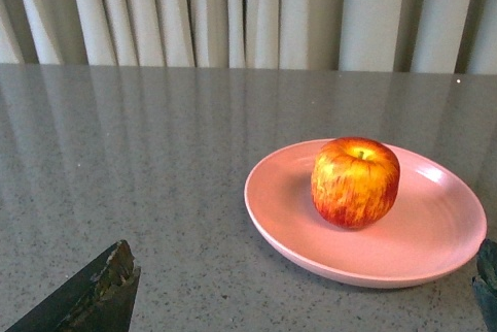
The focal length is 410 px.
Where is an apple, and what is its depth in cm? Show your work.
Pixel: (356, 181)
Edges: (351, 228), (358, 139)
Apparent size = √((358 - 351)² + (228 - 139)²) = 89 px
Physical size ≈ 7.1 cm
Depth = focal length × physical size / apparent size = 410 × 7.1 / 89 = 32.7 cm
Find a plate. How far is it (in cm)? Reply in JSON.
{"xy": [426, 236], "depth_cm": 33.0}
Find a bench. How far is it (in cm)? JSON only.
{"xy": [86, 164], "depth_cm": 43.6}
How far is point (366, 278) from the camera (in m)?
0.27
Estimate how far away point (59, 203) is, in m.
0.37
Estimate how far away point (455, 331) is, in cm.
26.0
